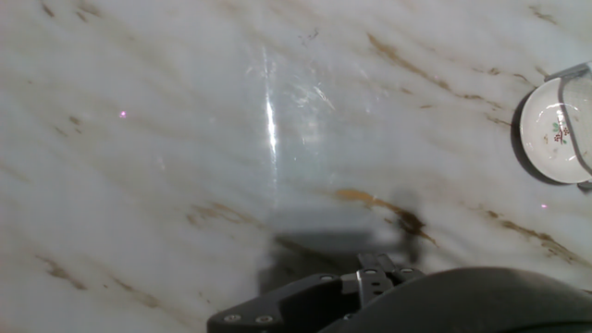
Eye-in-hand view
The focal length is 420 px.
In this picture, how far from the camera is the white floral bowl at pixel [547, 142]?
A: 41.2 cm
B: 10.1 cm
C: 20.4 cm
A: 41.2 cm
